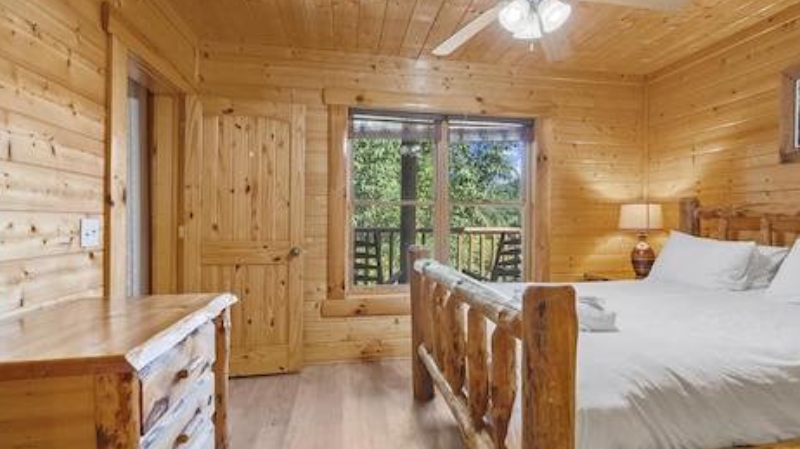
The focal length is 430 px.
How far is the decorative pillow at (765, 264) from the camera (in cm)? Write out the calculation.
Endpoints: (763, 245), (763, 288)
True size ≈ 26.3 cm
Size in pixels = 288 - 245 = 43 px
Depth = focal length × true size / size in pixels = 430 × 26.3 / 43 = 263.0 cm
